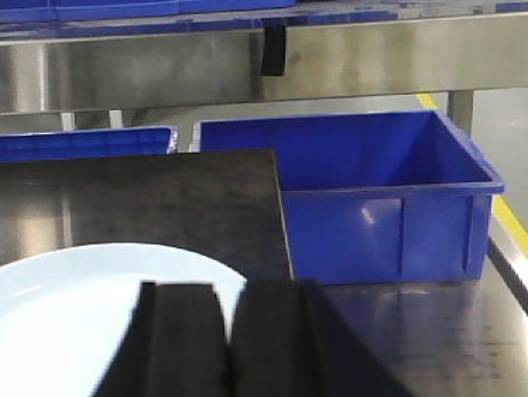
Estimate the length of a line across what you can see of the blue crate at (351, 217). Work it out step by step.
Real size ≈ 29.9 cm
Opposite edges: (347, 115), (355, 282)
Apparent size = √((355 − 347)² + (282 − 115)²) = 167 px
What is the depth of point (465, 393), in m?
0.914
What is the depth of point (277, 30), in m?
0.493
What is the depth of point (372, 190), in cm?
106.8
